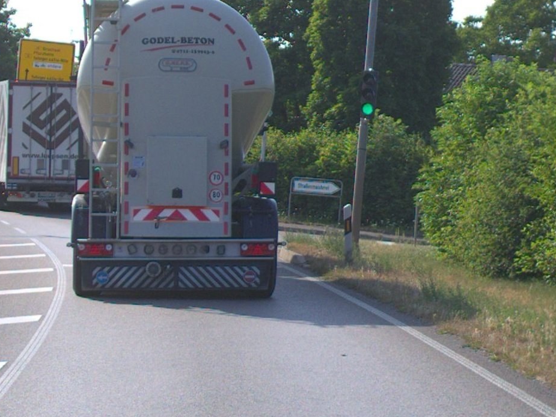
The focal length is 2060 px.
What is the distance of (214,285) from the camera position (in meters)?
24.7

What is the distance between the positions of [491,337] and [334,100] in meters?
46.6

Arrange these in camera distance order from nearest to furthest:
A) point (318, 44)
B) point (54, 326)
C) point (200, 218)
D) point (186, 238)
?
point (54, 326) → point (200, 218) → point (186, 238) → point (318, 44)

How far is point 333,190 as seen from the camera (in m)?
60.5

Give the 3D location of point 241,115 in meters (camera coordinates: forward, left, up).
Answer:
(24.59, 0.44, 1.11)

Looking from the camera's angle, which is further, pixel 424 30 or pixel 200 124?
pixel 424 30

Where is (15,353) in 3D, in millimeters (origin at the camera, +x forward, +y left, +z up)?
(17465, 2222, -1217)

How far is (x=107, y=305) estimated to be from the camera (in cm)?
2354

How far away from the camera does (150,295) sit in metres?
25.6

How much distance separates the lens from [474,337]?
19562mm

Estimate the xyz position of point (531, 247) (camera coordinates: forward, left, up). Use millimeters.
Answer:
(31086, -3829, -582)

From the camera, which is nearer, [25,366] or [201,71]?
[25,366]

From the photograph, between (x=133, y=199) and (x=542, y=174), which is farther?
(x=542, y=174)

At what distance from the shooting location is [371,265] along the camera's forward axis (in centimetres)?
3235

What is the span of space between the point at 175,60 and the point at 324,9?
4474 cm

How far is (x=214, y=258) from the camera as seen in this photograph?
24.6m

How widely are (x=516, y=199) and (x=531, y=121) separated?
2170 mm

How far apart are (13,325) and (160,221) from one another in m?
4.65

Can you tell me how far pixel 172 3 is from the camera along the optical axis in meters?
25.0

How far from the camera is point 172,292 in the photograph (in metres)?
25.8

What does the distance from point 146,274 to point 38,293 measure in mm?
1744

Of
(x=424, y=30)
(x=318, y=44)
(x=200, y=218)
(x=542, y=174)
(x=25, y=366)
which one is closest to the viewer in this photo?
(x=25, y=366)

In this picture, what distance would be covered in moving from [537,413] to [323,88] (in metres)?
55.0
